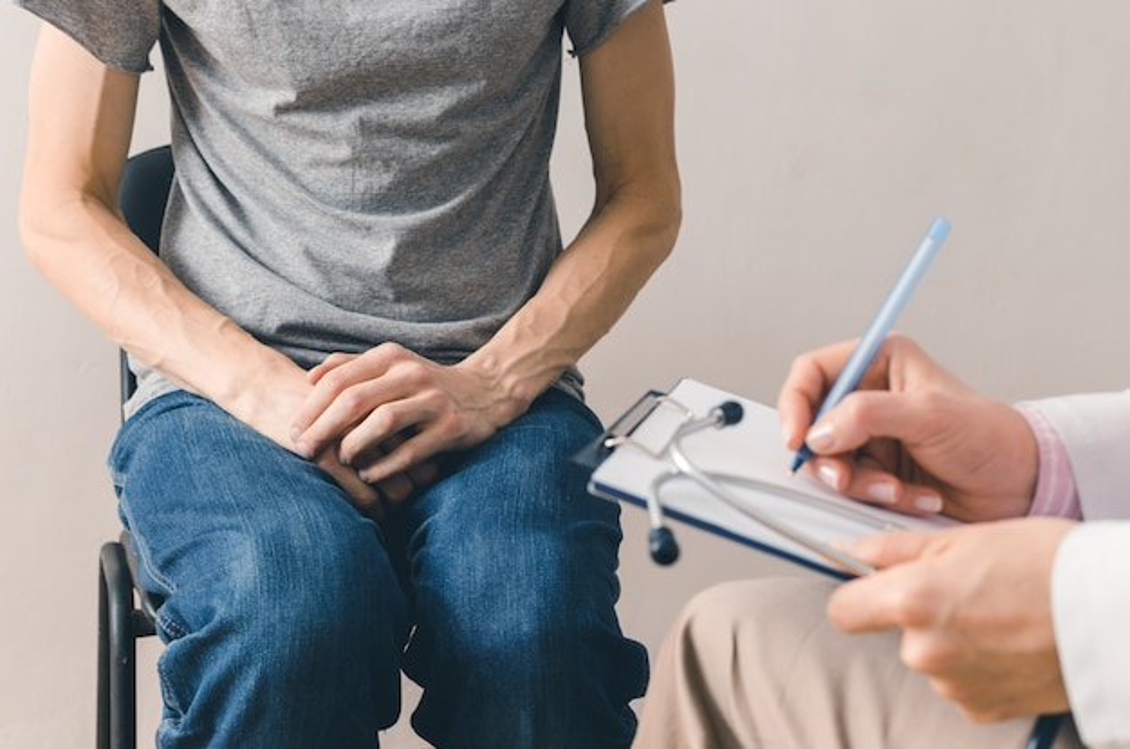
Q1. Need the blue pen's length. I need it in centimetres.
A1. Approximately 15.8 centimetres.

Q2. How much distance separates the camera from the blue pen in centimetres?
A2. That's 114.0 centimetres.

